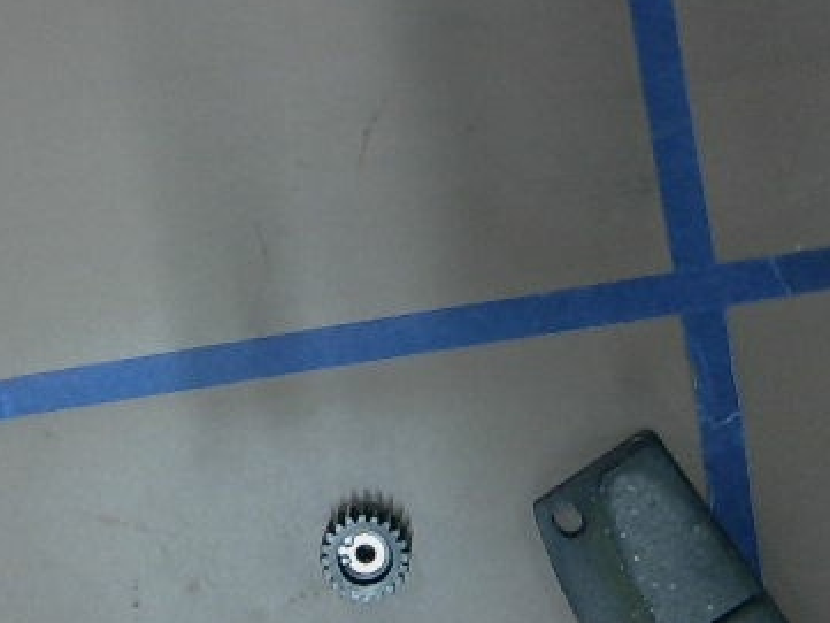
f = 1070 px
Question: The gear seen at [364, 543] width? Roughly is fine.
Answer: 2 centimetres.

